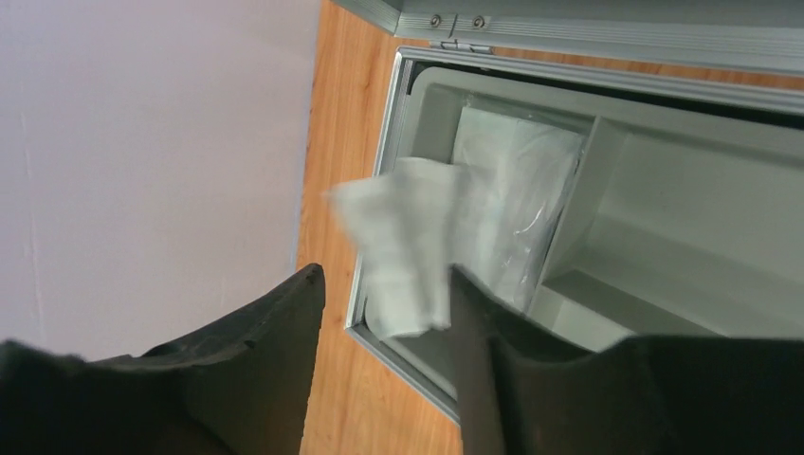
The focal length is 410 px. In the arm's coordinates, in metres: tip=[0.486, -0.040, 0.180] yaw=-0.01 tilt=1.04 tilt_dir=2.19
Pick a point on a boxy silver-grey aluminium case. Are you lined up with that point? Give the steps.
Boxy silver-grey aluminium case: at (732, 37)
Spot straight below the gripper: (486, 251)
Gap right in the picture ≈ 0.091 m
Gap up in the picture ≈ 0.070 m
Picture right, in the arm's axes = (cos(yaw), sin(yaw)) = (cos(-0.01), sin(-0.01)) = (1.000, -0.010)
Picture up, in the arm's axes = (-sin(yaw), cos(yaw)) = (0.010, 1.000)
Move = gap right × picture right + gap up × picture up = 0.091 × (1.000, -0.010) + 0.070 × (0.010, 1.000) = (0.092, 0.069) m
Target = tip + move = (0.486, -0.040) + (0.092, 0.069) = (0.578, 0.029) m
Distance to move = √(0.092² + 0.069²) = 0.115 m
Lined up (within 0.02 m)? 0.115 ≥ 0.02, so no
